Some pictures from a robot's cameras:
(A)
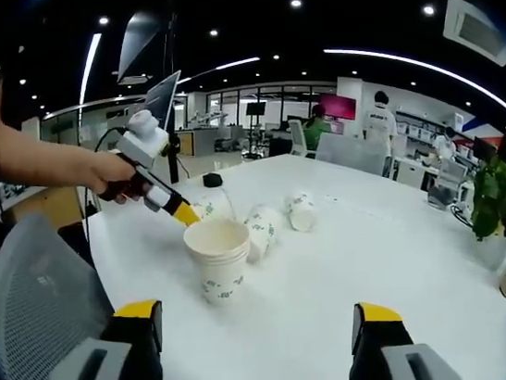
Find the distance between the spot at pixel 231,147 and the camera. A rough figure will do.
5.2 meters.
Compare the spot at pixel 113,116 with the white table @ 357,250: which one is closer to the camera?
The white table @ 357,250.
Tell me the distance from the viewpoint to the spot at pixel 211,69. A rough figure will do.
4.4 meters.
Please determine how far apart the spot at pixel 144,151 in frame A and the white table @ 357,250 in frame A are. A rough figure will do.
0.4 meters.
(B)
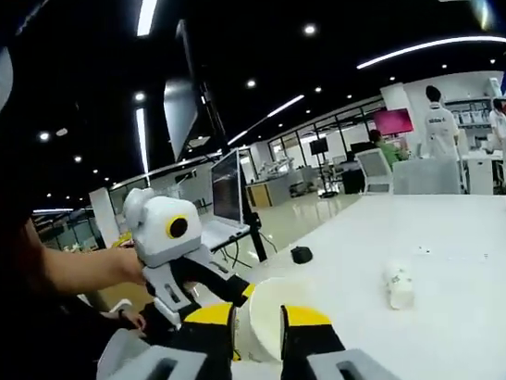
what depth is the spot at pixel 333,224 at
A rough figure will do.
0.8 meters.
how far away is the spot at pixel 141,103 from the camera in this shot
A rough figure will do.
2.6 meters.
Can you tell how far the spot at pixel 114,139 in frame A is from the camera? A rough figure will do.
4.1 meters.
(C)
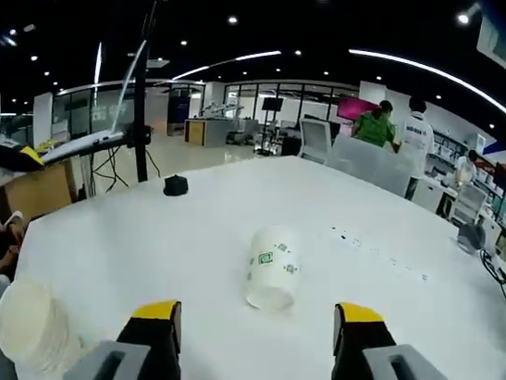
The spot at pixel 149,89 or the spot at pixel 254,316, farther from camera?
The spot at pixel 149,89.
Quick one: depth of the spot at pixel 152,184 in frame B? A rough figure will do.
5.4 meters.
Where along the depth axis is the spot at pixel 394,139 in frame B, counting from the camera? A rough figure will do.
2.3 meters.
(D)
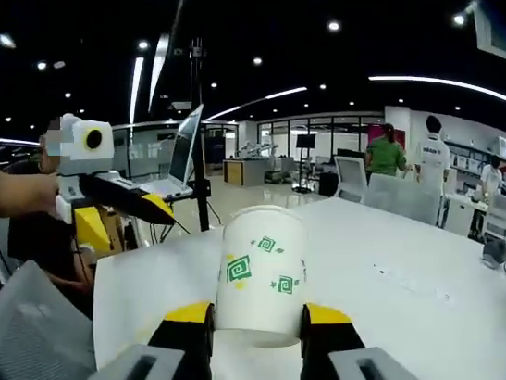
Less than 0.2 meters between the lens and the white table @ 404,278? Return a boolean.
False
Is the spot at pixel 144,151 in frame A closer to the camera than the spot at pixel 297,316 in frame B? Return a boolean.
False
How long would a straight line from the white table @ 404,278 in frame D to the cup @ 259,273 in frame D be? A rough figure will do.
0.5 meters.
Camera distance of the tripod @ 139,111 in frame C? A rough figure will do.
0.5 meters.
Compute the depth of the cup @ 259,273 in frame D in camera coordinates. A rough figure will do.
0.1 meters.
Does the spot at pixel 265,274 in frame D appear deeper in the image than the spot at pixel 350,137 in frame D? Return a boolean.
False
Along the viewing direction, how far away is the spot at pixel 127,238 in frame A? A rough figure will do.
0.4 meters.
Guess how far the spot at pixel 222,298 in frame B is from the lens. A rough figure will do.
0.2 meters.
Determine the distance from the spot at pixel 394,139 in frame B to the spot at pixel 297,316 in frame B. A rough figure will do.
3.2 meters.
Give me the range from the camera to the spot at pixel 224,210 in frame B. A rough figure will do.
0.7 meters.
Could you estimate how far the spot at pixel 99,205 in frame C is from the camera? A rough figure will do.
0.4 meters.
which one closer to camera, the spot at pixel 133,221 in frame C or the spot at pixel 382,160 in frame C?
The spot at pixel 133,221 in frame C.
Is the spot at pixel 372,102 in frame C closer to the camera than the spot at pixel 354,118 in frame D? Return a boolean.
True
